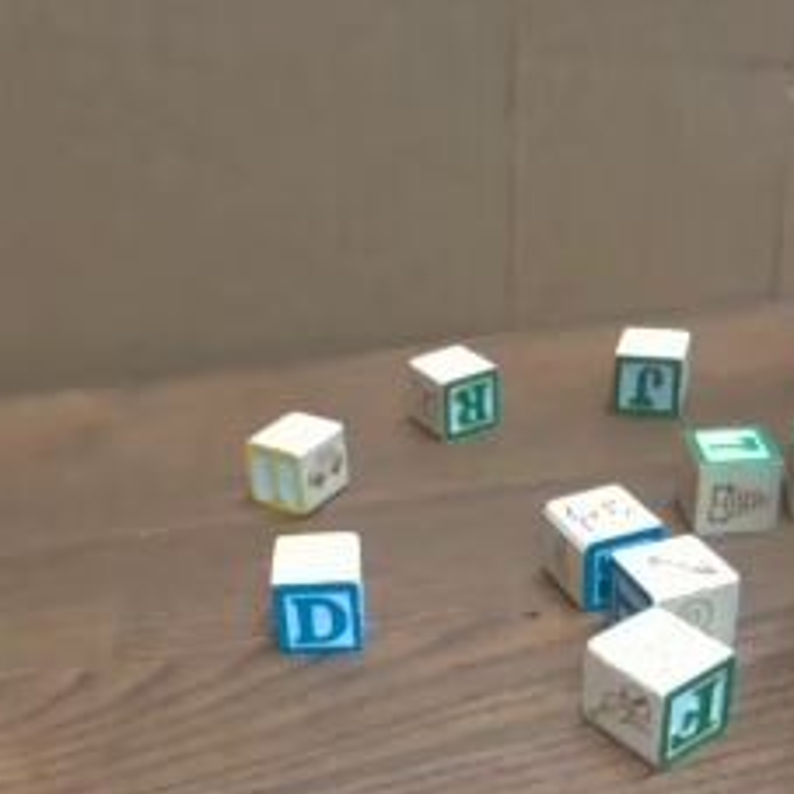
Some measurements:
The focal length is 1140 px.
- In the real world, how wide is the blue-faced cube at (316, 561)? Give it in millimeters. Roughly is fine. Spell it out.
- twenty-nine millimetres
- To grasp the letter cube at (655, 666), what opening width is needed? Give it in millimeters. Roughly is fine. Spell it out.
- forty-seven millimetres
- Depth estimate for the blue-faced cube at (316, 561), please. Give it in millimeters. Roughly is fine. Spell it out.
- three hundred eighty-six millimetres
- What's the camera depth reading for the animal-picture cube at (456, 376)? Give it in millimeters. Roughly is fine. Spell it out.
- five hundred nine millimetres
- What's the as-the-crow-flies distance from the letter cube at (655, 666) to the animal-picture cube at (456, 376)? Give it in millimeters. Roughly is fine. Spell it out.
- two hundred fourteen millimetres
